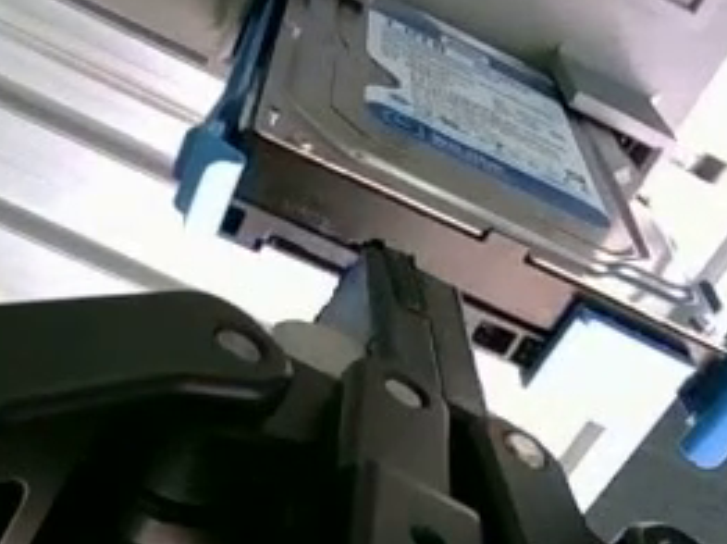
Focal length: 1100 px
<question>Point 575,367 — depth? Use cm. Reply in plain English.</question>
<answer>Looking through the camera, point 575,367 is about 21.0 cm away.</answer>
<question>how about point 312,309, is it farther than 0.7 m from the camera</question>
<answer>No.</answer>
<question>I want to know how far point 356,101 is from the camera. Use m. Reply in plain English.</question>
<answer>In this image, the depth of point 356,101 is roughly 0.227 m.</answer>
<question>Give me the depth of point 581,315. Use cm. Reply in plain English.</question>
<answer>Looking through the camera, point 581,315 is about 20.5 cm away.</answer>
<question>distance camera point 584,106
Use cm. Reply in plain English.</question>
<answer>Seen from the camera, point 584,106 lies at a depth of 30.7 cm.</answer>
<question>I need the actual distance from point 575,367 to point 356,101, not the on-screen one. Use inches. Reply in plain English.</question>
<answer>distance from point 575,367 to point 356,101 is roughly 2.7 in</answer>
